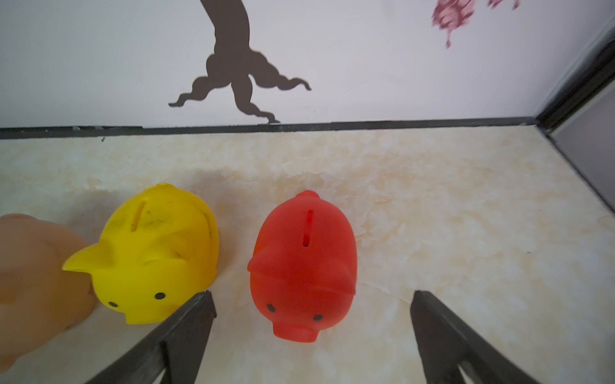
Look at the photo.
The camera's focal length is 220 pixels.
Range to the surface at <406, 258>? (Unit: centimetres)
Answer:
approx. 27.2 cm
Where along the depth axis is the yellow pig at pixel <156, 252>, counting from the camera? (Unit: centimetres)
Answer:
approx. 16.7 cm
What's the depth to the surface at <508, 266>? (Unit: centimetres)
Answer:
approx. 27.0 cm
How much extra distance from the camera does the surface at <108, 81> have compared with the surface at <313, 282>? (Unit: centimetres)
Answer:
approx. 19.1 cm
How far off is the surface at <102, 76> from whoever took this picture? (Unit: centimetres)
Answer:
approx. 34.5 cm
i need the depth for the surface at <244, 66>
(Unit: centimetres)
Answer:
approx. 34.8 cm
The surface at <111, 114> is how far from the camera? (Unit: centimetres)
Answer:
approx. 39.0 cm
